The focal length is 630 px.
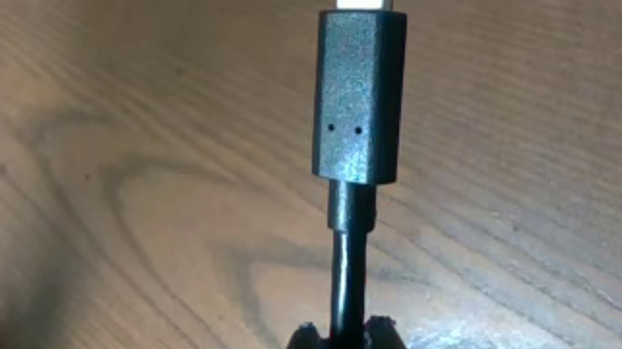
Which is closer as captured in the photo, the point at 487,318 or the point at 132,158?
the point at 487,318

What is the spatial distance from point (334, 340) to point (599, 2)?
0.662ft

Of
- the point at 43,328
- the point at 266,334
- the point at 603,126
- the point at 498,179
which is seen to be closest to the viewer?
the point at 603,126

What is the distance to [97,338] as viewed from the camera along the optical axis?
375mm

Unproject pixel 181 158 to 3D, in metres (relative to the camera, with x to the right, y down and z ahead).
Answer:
(-0.072, -0.009, 0.351)

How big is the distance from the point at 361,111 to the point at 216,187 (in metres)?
0.258

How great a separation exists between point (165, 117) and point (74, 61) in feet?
0.327

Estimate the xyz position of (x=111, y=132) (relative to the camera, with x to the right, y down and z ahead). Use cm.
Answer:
(-12.1, -2.6, 38.6)

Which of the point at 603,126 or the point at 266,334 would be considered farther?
the point at 266,334

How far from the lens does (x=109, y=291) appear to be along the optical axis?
37.2 centimetres

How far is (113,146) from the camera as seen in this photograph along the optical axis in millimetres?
384

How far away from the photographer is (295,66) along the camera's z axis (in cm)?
31.3

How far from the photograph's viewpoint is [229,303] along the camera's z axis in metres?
0.321

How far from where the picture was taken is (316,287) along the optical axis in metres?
0.293

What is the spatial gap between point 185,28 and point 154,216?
10.9cm

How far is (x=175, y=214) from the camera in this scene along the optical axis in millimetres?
349

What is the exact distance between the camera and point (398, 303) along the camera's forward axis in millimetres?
270

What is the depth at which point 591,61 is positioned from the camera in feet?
0.767

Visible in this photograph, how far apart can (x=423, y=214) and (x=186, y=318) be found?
0.477ft

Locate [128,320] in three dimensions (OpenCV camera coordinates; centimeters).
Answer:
(-10.3, 8.2, 36.1)

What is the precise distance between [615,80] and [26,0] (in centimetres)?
40.2

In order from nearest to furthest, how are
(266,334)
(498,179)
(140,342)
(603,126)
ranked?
1. (603,126)
2. (498,179)
3. (266,334)
4. (140,342)

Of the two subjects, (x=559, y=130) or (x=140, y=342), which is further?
(x=140, y=342)
